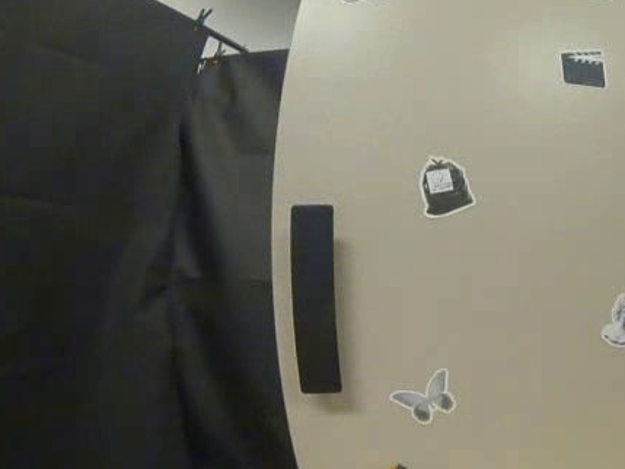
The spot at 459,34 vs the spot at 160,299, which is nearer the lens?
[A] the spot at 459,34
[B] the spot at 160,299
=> A
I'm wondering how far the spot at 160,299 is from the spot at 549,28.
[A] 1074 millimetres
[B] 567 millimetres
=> A
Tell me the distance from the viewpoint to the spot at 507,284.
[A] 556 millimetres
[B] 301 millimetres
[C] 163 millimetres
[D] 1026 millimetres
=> B
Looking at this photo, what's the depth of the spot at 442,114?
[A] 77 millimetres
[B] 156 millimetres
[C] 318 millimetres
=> C
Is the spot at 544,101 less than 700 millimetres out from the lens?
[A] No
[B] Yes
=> B
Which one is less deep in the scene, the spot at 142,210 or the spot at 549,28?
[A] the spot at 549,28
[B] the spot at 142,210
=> A
